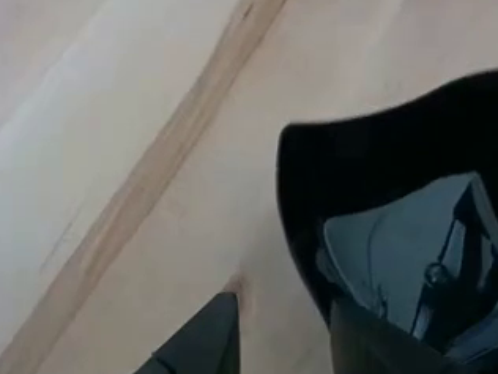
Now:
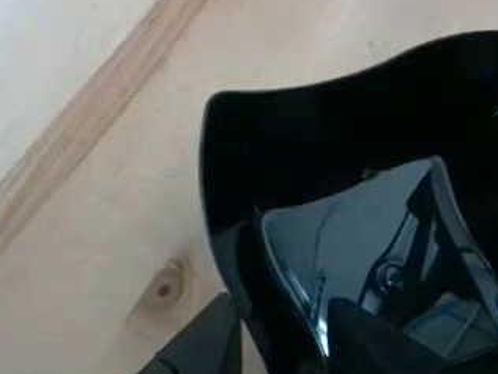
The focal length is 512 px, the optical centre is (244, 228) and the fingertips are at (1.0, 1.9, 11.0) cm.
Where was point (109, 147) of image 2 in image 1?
[173, 195]
